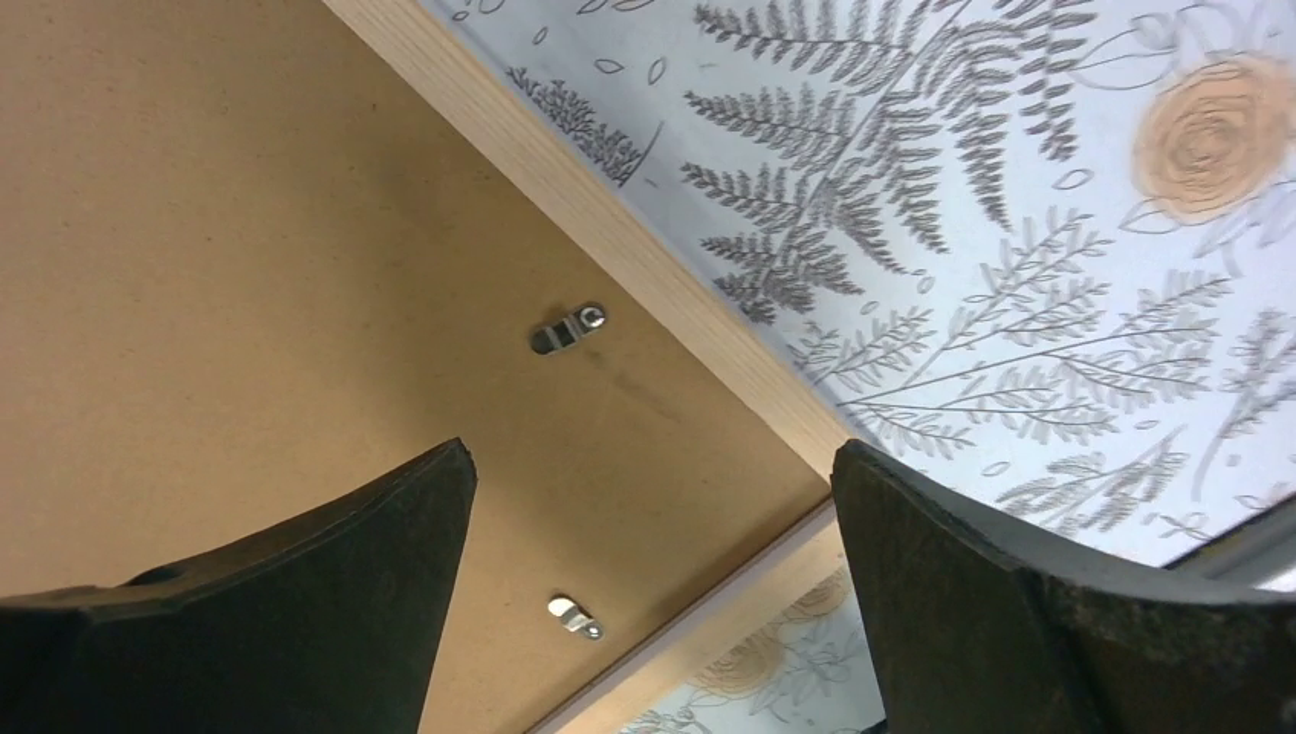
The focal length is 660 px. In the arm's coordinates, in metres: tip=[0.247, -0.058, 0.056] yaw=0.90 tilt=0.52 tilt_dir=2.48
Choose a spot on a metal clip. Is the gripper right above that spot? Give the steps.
Metal clip: at (573, 618)
Where the gripper would land: (653, 385)
Gap right in the image ≈ -0.027 m
Gap up in the image ≈ -0.084 m
Image right, in the arm's axes = (cos(yaw), sin(yaw)) = (cos(0.90), sin(0.90)) = (0.622, 0.783)
Image up, in the arm's axes = (-sin(yaw), cos(yaw)) = (-0.783, 0.622)
Move = gap right * image right + gap up * image up = -0.027 * (0.622, 0.783) + (-0.084) * (-0.783, 0.622) = (0.049, -0.073) m
Target = tip + move = (0.247, -0.058) + (0.049, -0.073) = (0.296, -0.131) m
Distance to move = sqrt(0.049^2 + (-0.073)^2) = 0.088 m
Lined up (within 0.02 m)? 0.088 >= 0.02, so no
